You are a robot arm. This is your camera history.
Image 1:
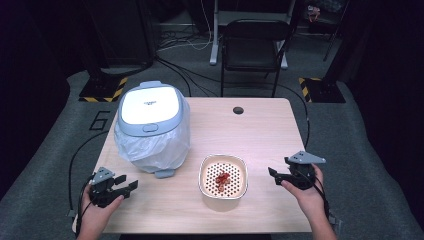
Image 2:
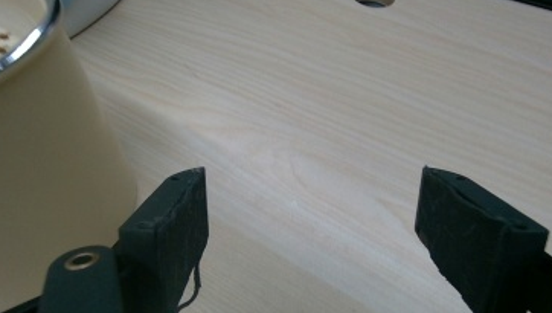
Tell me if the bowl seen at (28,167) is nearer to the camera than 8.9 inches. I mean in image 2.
Yes.
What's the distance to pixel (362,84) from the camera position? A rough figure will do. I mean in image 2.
Roughly 12 inches from the viewpoint.
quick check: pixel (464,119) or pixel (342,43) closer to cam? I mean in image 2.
Closer: pixel (464,119)
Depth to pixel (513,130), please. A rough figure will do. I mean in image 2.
Close to 11 inches.
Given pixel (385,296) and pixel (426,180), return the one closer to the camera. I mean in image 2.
Looks like pixel (426,180).
